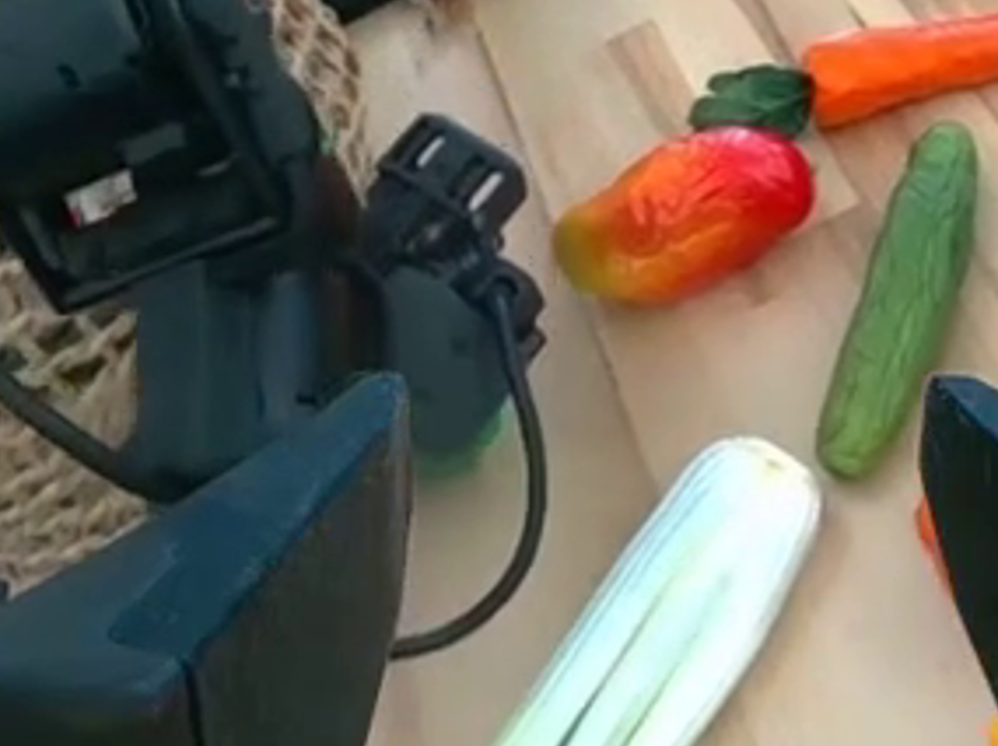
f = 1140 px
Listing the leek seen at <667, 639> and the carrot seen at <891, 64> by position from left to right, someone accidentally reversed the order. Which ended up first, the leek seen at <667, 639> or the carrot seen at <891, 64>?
the carrot
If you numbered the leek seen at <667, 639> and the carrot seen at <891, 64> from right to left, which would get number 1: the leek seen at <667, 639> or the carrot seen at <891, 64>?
the carrot
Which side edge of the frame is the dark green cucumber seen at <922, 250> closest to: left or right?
right
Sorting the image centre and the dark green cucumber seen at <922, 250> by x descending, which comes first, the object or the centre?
the object
